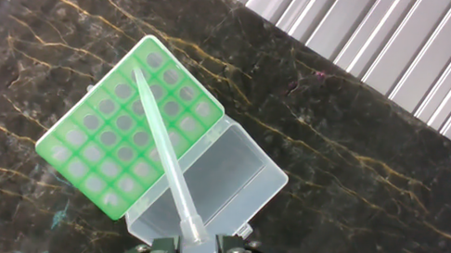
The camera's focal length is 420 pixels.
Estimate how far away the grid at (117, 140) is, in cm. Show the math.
Real size: about 12.2 cm
Edges: (74, 185), (187, 71)
Size in the image = sqrt((187 - 74)^2 + (185 - 71)^2) = 161 px
Depth = focal length * real size / size in the image = 420 * 12.2 / 161 = 31.8 cm
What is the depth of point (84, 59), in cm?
43.8
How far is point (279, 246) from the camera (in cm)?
48.9
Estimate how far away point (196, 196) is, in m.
0.47
